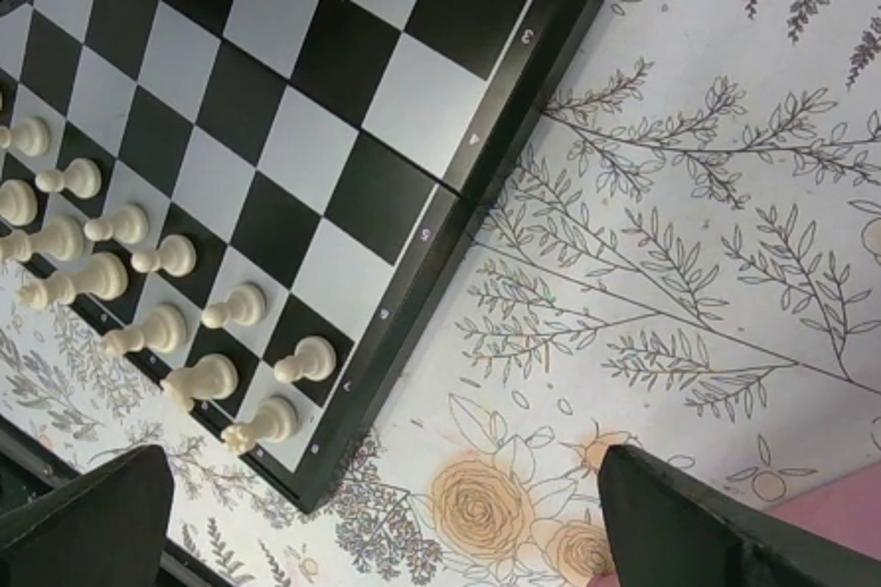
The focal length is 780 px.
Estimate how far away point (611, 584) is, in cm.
25.1
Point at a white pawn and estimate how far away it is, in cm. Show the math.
Position in the image: (243, 309)
Endpoints: (207, 307), (266, 304)
Apparent size = sqrt((266 - 207)^2 + (307 - 304)^2) = 59 px
Physical size: about 2.1 cm
Distance = focal length * physical size / apparent size = 780 * 2.1 / 59 = 27.8 cm
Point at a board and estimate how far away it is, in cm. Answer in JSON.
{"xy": [313, 93], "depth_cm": 25.2}
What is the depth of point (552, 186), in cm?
23.8
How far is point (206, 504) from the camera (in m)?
0.359
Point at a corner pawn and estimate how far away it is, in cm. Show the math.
Position in the image: (273, 423)
Endpoints: (230, 450), (294, 407)
Apparent size = sqrt((294 - 230)^2 + (450 - 407)^2) = 77 px
Physical size: about 2.9 cm
Distance = focal length * physical size / apparent size = 780 * 2.9 / 77 = 29.4 cm
